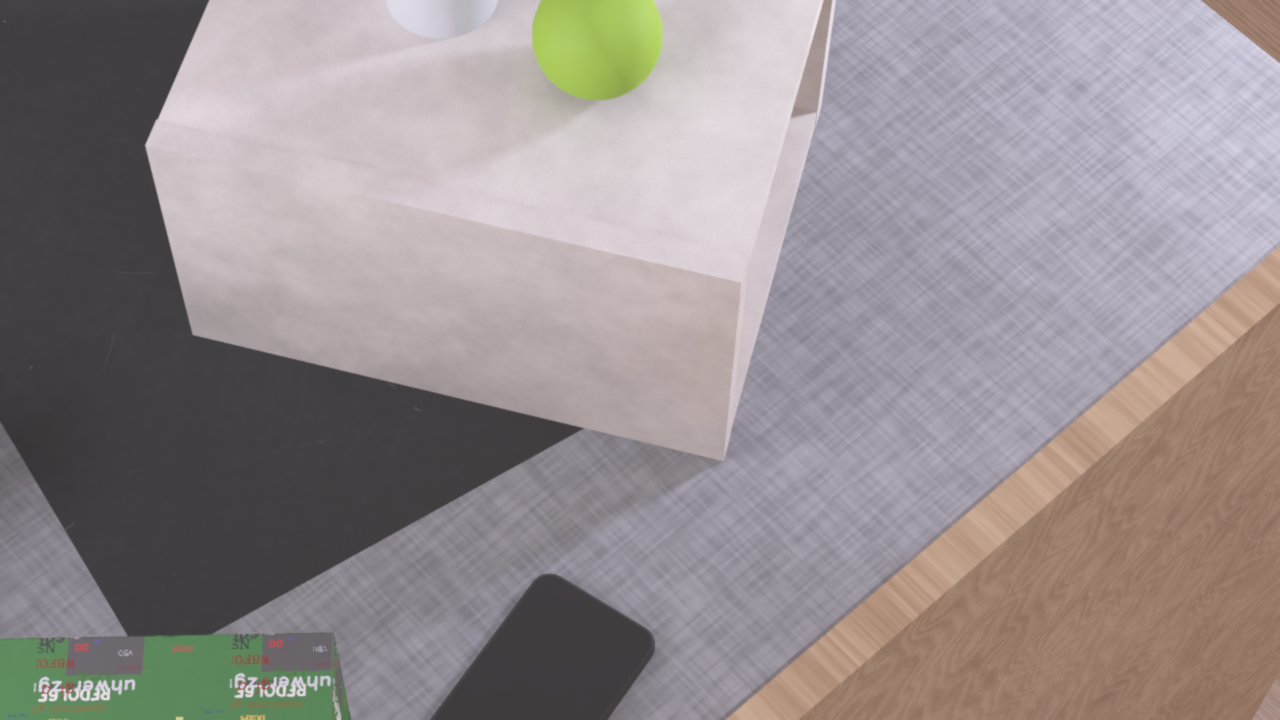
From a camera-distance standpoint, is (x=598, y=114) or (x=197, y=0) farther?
(x=197, y=0)

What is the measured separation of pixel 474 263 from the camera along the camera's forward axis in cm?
135.0

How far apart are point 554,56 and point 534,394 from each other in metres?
0.22

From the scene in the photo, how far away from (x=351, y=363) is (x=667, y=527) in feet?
0.66

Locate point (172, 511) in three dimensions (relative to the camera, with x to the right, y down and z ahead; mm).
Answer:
(-257, 83, 1441)

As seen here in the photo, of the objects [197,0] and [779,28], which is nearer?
[779,28]

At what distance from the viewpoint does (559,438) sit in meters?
1.47

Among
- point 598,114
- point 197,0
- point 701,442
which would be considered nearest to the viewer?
point 598,114

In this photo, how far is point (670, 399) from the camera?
1419 mm

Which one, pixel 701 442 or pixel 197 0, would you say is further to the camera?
pixel 197 0

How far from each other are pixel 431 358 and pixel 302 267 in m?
0.10

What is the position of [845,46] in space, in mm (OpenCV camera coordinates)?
(126, -192, 1610)

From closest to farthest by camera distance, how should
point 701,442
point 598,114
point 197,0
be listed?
point 598,114 → point 701,442 → point 197,0

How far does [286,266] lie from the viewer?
1403 millimetres

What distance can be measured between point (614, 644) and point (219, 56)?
0.37 meters

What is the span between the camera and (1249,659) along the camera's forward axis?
1923 millimetres

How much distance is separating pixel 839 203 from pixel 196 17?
16.22 inches

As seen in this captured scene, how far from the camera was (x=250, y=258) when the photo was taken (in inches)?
55.33

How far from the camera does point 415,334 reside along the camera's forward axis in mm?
1430

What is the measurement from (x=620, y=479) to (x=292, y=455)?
183mm

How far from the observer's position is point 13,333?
1.50 m

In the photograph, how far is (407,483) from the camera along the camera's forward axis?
1.45 meters

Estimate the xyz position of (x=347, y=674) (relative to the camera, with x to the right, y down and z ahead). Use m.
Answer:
(-0.156, 0.167, 1.395)
